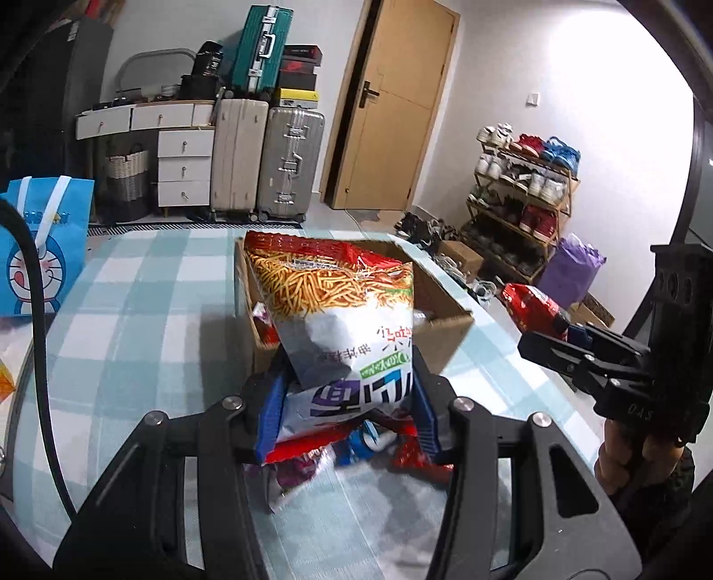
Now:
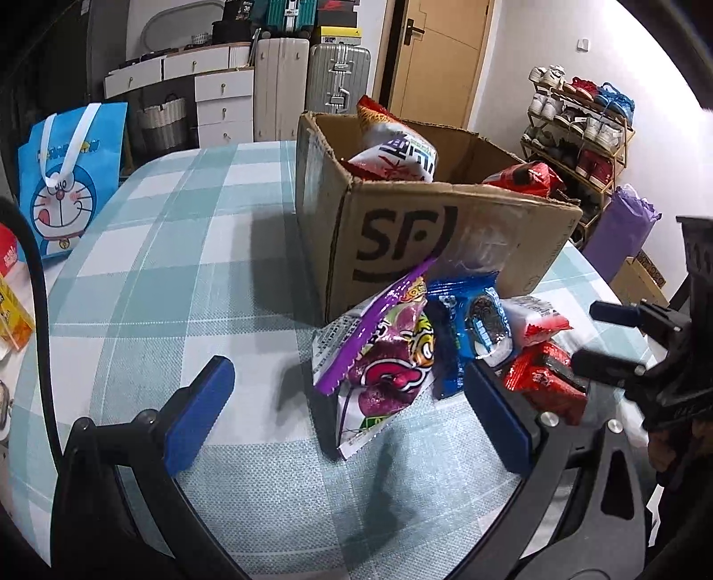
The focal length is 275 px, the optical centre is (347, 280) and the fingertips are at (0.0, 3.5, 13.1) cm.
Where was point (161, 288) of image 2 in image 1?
[131, 380]
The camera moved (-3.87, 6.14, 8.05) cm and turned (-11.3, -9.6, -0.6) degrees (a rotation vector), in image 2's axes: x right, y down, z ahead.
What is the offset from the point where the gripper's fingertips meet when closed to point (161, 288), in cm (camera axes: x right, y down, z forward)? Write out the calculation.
Match in image 1: (131, 380)
Lens distortion: too large to triangulate
Estimated depth ~ 23.4 cm
Right of the camera ~ -19.2 cm
Down from the camera ~ 0.9 cm
From the fingertips = (right, down, depth) - fingertips = (-19.2, 0.9, 23.4) - (0.0, 3.5, 13.1) = (-19.2, -2.6, 10.3) cm
Between the fingers? no
